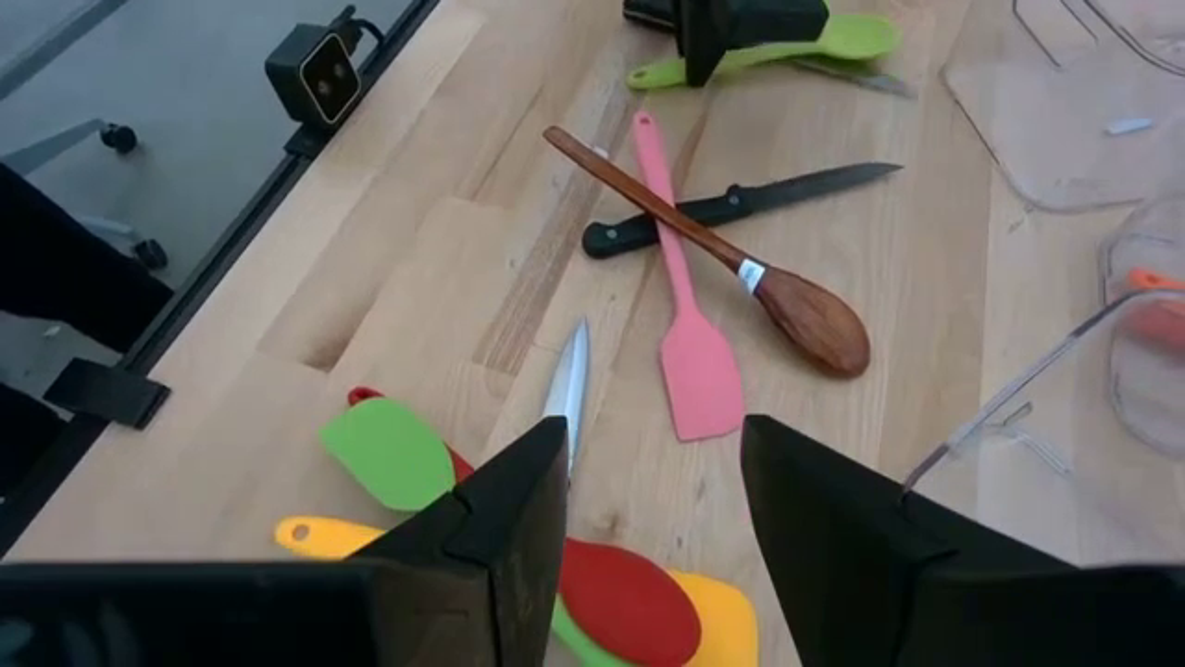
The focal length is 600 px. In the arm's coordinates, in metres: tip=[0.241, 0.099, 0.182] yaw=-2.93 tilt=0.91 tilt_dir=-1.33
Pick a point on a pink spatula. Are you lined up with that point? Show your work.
Pink spatula: at (686, 317)
Spot straight below the gripper: (632, 583)
Offset right in the image ~ 0.033 m
Offset up in the image ~ 0.138 m
Image right, in the arm's axes = (cos(yaw), sin(yaw)) = (cos(-2.93), sin(-2.93)) = (-0.978, -0.210)
Image up, in the arm's axes = (-sin(yaw), cos(yaw)) = (0.210, -0.978)
Move = offset right * image right + offset up * image up = 0.033 * (-0.978, -0.210) + 0.138 * (0.210, -0.978) = (-0.003, -0.142) m
Goal = tip + move = (0.241, 0.099) + (-0.003, -0.142) = (0.238, -0.043) m
Length of the move = sqrt((-0.003)**2 + (-0.142)**2) = 0.142 m
Lined up (within 0.02 m)? 0.142 >= 0.02, so no
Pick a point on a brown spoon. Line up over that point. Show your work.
Brown spoon: at (713, 241)
Spot straight below the gripper: (632, 583)
Offset right in the image ~ 0.049 m
Offset up in the image ~ 0.176 m
Image right, in the arm's axes = (cos(yaw), sin(yaw)) = (cos(-2.93), sin(-2.93)) = (-0.978, -0.210)
Image up, in the arm's axes = (-sin(yaw), cos(yaw)) = (0.210, -0.978)
Move = offset right * image right + offset up * image up = 0.049 * (-0.978, -0.210) + 0.176 * (0.210, -0.978) = (-0.011, -0.182) m
Goal = tip + move = (0.241, 0.099) + (-0.011, -0.182) = (0.230, -0.083) m
Length of the move = sqrt((-0.011)**2 + (-0.182)**2) = 0.182 m
Already lined up (within 0.02 m)? 0.182 >= 0.02, so no
